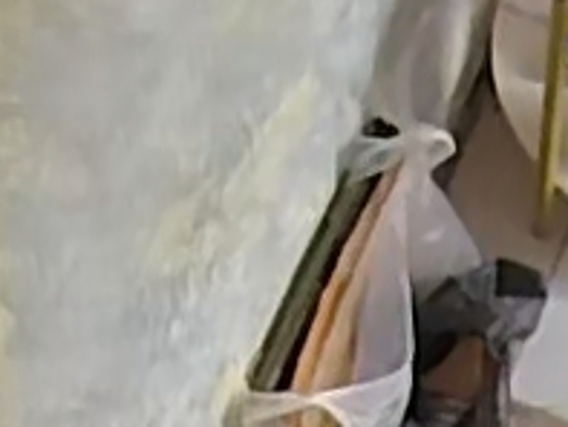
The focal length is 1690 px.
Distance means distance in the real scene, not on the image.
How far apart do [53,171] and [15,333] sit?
8.3 centimetres

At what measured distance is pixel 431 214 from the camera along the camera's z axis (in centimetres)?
137.7

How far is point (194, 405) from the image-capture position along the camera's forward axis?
115.1 centimetres

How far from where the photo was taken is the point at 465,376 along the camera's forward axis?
148.7 centimetres

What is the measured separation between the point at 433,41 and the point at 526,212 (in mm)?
223

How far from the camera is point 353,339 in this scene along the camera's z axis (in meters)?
1.282

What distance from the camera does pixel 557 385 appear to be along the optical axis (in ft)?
4.883

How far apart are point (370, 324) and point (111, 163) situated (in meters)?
0.472

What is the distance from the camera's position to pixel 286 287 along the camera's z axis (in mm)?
1240

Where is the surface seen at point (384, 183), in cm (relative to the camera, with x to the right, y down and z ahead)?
(7.5, -2.3, 126.2)

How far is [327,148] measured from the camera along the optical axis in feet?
4.023

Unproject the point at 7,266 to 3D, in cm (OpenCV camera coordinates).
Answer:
(-12.3, 2.3, 77.6)

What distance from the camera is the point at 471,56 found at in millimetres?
1549

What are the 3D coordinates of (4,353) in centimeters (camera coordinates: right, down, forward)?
(-12.9, 6.4, 80.5)

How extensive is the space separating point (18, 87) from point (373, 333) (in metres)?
0.613

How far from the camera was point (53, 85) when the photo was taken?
0.749 metres
